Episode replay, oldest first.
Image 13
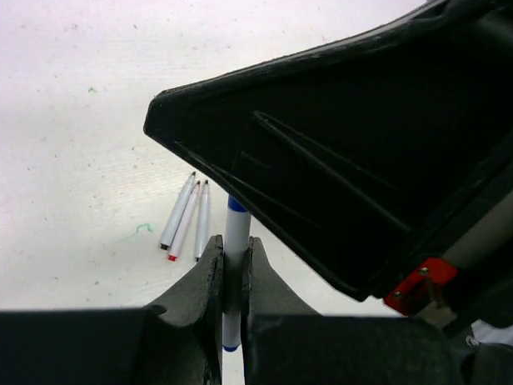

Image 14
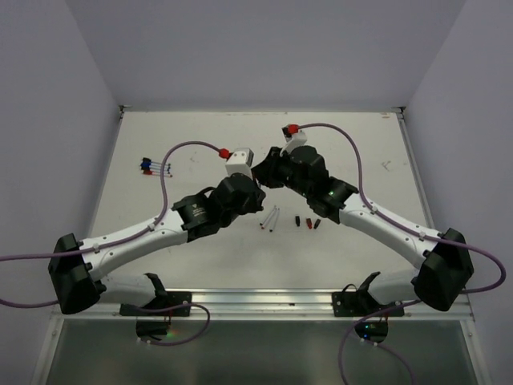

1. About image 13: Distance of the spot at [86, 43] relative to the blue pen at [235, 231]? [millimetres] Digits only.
318
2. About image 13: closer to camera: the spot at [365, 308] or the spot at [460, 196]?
spot at [460, 196]
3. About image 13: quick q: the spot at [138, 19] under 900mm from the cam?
yes
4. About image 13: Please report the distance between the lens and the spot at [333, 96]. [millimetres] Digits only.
72
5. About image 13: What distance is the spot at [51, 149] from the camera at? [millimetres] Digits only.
302
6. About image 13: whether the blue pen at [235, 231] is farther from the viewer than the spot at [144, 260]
no
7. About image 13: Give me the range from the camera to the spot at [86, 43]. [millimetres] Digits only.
330
